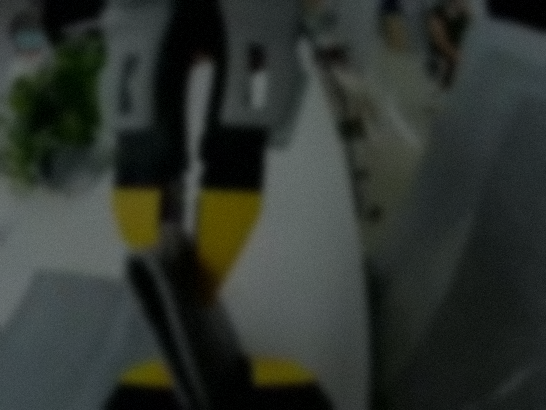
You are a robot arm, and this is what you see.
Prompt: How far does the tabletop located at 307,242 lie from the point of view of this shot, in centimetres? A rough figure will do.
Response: 25 centimeters

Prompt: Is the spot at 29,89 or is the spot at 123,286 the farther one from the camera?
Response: the spot at 29,89

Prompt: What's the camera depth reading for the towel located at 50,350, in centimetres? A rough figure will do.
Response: 18 centimeters

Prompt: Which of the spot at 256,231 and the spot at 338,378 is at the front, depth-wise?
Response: the spot at 338,378

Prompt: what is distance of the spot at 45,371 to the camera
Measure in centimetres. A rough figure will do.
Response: 16 centimeters

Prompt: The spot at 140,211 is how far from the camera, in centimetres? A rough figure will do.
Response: 10 centimeters

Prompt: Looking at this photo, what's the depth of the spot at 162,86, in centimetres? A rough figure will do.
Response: 10 centimeters

